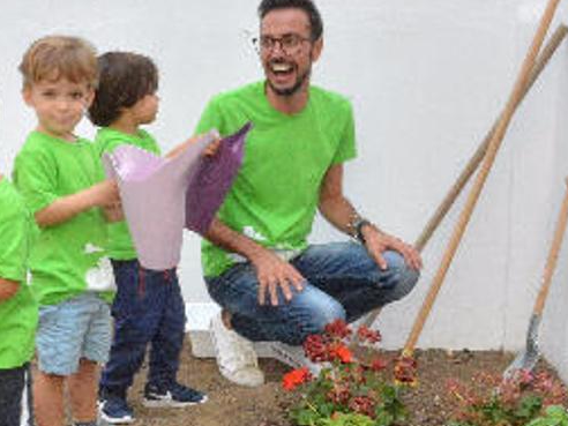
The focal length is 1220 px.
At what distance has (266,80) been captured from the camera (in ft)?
15.9

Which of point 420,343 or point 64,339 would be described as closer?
point 64,339

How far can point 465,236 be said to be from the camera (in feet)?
17.8

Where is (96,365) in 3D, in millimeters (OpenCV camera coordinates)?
(-626, 511, 4056)

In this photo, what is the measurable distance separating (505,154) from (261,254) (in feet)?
4.10

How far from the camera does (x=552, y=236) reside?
205 inches

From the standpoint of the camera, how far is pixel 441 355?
549cm

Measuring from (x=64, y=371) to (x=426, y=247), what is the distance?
2.13m

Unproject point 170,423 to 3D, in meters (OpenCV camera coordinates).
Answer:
(-0.41, 0.77, 4.46)

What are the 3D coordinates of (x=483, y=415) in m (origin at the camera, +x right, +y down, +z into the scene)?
(0.65, 0.66, 4.12)

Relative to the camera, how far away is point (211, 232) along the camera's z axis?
4.67 meters

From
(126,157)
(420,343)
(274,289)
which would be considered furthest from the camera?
(420,343)

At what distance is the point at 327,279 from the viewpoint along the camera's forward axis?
16.1 ft

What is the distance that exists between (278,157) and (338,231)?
70cm

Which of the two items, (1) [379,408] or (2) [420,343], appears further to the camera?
(2) [420,343]

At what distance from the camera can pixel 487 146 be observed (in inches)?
202

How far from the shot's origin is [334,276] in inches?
193

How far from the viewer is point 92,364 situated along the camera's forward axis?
4.03m

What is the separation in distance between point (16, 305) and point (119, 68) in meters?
1.11

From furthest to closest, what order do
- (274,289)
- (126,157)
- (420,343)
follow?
(420,343) → (274,289) → (126,157)

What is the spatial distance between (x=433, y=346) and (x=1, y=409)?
2809 mm

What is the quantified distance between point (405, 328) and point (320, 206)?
79 centimetres

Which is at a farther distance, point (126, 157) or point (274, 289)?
point (274, 289)
